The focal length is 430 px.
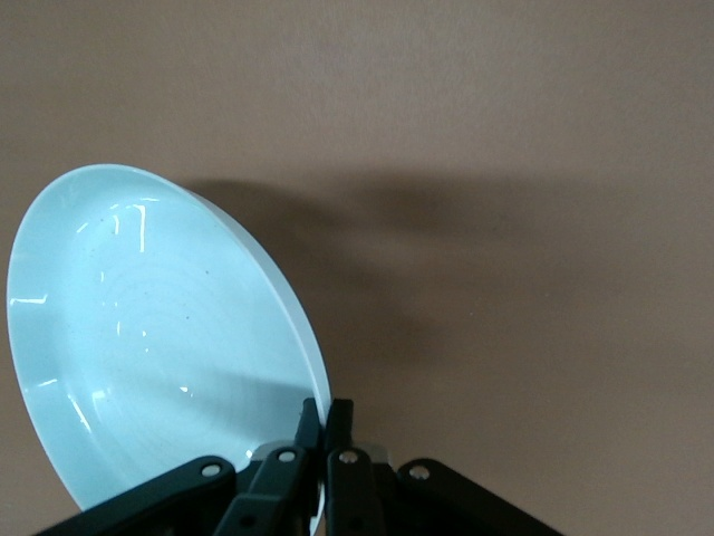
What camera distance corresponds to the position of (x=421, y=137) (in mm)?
229

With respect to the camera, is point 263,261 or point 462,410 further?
point 462,410

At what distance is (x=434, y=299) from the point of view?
256 mm

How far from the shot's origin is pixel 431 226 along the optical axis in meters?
0.243

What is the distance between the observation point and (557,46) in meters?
0.210

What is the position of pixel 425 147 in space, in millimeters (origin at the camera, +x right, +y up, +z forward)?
(35, 65, 230)

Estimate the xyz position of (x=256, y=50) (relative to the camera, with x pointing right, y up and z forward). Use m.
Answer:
(-0.054, 0.114, 0.223)

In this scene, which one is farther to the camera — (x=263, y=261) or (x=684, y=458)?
(x=684, y=458)

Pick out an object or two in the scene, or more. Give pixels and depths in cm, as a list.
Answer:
- plate (157,346): 19.8 cm

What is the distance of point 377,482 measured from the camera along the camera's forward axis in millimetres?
112

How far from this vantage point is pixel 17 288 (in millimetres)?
202

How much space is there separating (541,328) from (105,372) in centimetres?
23.9

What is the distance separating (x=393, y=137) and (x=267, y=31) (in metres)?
0.084

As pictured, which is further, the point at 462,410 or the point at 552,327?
the point at 462,410

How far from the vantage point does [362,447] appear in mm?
128

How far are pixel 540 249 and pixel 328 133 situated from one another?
0.134 metres

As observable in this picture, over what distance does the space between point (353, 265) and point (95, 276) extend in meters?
0.131

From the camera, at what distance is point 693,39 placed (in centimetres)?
20.5
